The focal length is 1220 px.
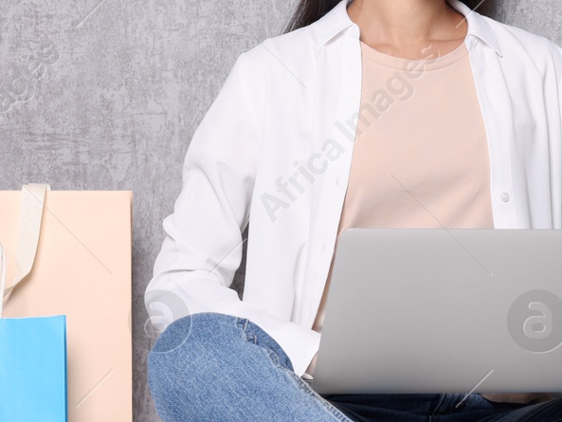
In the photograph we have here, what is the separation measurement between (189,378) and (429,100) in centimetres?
62

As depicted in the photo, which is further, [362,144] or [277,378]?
[362,144]

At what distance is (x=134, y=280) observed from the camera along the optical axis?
7.13 feet

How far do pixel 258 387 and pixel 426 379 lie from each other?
0.20 metres

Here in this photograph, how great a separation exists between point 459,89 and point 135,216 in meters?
0.62

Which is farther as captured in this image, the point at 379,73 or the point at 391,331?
the point at 379,73

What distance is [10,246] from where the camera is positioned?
195cm

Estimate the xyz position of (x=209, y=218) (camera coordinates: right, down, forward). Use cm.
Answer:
(-11, 1, 185)

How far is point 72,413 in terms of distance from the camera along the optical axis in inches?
76.7

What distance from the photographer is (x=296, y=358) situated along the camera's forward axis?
5.22 ft

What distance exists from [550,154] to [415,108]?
0.24m

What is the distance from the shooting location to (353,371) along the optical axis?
147cm

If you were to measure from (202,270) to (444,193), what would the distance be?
0.38 m

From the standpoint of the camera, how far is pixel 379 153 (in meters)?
1.85

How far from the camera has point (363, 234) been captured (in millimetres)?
1336

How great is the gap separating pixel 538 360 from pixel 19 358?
30.4 inches

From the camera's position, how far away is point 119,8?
84.0 inches

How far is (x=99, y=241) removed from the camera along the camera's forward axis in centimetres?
196

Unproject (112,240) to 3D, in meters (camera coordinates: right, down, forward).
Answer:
(-0.27, 0.05, 1.96)

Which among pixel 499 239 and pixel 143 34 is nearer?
pixel 499 239

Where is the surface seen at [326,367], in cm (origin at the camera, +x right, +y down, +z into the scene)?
(5, 19, 147)
